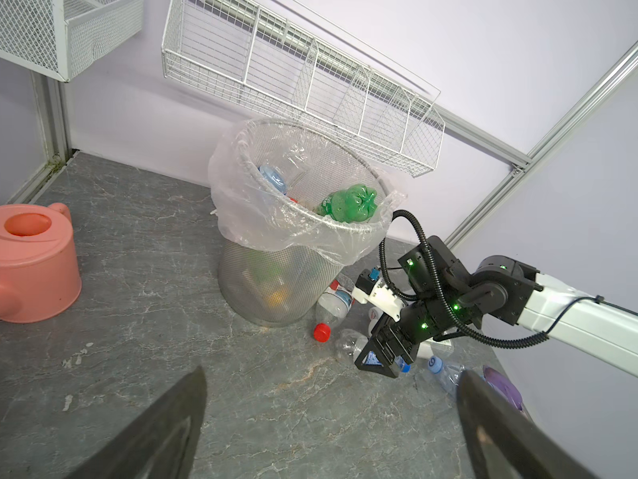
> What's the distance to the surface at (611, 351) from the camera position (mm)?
292
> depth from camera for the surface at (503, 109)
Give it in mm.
716
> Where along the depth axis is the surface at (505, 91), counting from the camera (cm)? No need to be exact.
68
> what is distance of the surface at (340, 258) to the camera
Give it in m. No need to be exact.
0.37
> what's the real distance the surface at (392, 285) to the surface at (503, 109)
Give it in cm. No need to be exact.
61
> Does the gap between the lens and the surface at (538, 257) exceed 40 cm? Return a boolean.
True
